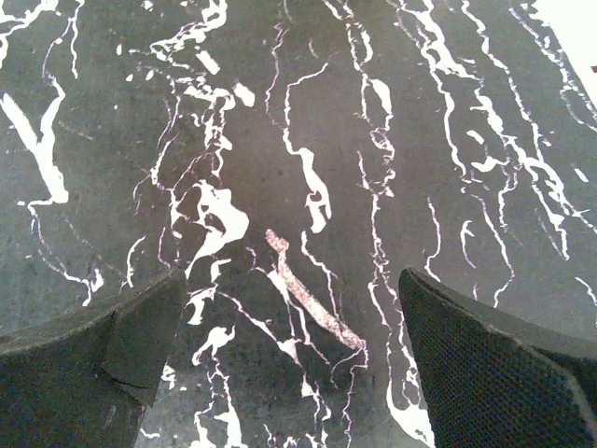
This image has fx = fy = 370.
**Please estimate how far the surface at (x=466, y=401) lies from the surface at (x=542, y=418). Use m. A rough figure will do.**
roughly 0.03 m

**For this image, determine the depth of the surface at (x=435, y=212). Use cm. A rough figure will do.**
roughly 21 cm

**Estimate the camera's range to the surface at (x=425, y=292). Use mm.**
roughly 121 mm

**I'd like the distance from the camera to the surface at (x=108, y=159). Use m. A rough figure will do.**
roughly 0.20 m

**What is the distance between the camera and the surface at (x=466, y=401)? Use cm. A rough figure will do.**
roughly 9 cm

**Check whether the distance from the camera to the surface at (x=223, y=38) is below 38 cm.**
yes

